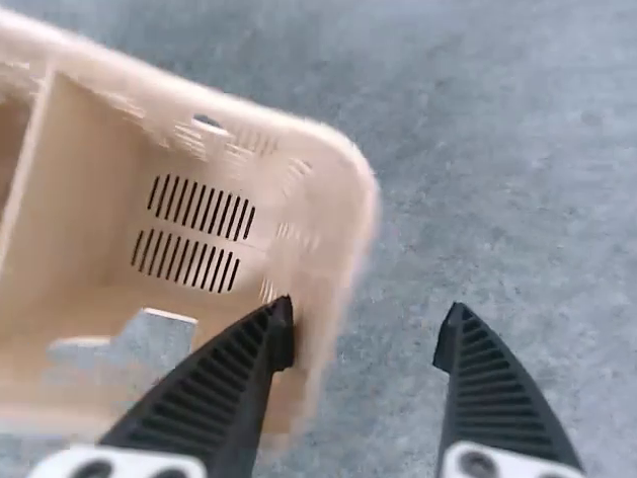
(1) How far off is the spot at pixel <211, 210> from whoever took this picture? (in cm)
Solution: 23.6 cm
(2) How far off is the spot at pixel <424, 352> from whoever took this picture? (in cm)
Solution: 27.6 cm
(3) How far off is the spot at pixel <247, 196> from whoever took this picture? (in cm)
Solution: 23.6 cm
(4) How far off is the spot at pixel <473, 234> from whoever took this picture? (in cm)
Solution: 28.2 cm
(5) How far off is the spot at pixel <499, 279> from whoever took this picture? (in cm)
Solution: 28.6 cm
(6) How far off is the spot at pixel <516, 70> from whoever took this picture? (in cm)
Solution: 28.5 cm
